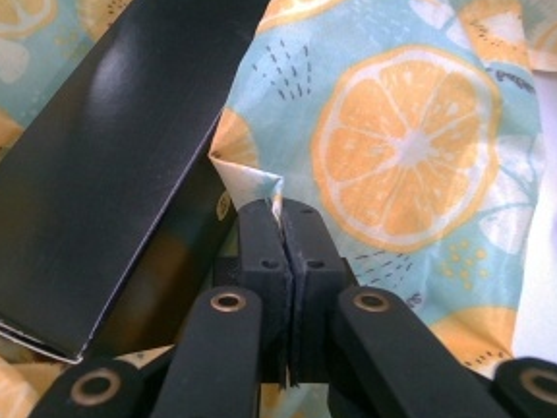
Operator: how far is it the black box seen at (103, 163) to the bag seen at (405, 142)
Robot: 7.7 centimetres
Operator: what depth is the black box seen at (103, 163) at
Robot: 10.1 centimetres
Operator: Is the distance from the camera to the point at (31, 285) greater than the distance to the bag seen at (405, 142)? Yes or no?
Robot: No
